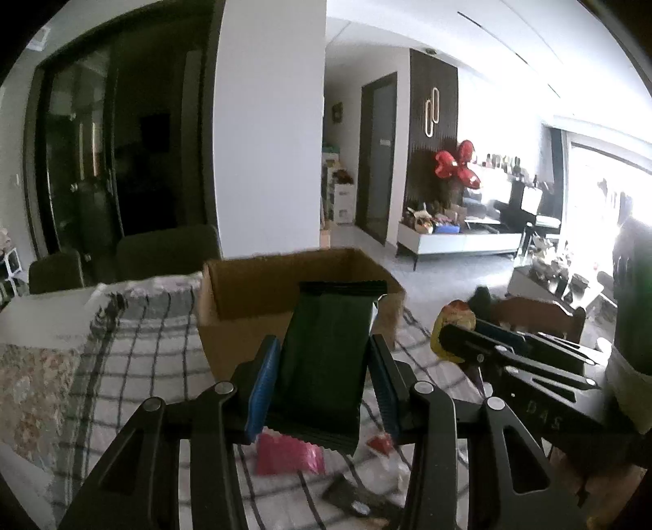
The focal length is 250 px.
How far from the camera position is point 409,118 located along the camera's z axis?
2002mm

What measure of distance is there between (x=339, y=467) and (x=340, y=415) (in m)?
0.197

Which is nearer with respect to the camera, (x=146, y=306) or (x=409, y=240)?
(x=146, y=306)

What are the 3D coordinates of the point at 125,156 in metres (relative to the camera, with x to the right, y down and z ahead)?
(-1.206, -0.736, 1.035)

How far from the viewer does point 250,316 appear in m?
0.387

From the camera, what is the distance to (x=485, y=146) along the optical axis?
228.5 cm

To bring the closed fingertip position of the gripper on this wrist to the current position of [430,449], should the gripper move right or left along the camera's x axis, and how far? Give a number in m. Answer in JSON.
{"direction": "right", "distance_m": 0.027}

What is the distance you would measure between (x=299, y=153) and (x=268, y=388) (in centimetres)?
137.1

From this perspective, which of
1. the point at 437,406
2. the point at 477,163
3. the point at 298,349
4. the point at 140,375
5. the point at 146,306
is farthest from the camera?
the point at 477,163

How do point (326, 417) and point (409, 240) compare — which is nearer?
point (326, 417)

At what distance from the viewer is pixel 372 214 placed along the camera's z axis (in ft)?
10.683

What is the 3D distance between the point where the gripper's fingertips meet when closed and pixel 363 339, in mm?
24

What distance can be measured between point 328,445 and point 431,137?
9.027 ft

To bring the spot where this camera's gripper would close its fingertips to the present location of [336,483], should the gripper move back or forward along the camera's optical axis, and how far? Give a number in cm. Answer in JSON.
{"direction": "forward", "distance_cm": 6.7}

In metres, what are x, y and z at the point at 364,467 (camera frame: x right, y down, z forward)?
(0.047, 0.214, 0.221)

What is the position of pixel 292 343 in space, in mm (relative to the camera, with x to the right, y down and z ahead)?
(-15, 34, 124)

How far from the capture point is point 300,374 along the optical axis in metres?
0.112

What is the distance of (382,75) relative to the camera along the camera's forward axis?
2.200m

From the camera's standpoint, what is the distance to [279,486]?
0.196m

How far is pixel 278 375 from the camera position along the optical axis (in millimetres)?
114

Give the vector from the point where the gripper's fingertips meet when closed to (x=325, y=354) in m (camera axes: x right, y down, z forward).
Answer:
(0.001, 0.002, -0.015)

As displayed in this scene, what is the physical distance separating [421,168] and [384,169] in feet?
2.021

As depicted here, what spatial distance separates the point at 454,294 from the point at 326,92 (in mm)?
3748

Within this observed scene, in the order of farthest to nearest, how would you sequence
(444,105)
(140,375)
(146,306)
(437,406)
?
(444,105) → (146,306) → (140,375) → (437,406)

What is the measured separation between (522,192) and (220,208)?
3646 millimetres

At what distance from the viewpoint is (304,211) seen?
4.652 feet

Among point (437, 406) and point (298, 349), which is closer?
point (437, 406)
